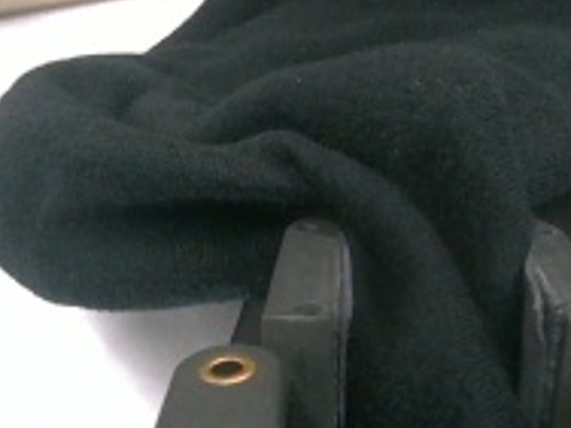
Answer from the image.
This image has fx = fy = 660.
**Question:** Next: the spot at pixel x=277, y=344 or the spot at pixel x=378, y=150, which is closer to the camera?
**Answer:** spot at pixel x=277, y=344

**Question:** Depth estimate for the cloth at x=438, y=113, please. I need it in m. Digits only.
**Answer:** 0.095

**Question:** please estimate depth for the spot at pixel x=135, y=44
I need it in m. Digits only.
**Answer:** 0.319

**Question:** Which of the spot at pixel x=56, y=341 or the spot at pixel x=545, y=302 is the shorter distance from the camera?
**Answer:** spot at pixel x=545, y=302

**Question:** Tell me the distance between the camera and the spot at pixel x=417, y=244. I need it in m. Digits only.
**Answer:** 0.093

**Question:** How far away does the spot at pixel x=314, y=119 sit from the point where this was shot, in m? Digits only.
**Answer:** 0.104

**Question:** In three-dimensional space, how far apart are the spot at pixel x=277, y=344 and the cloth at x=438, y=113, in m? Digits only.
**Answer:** 0.042

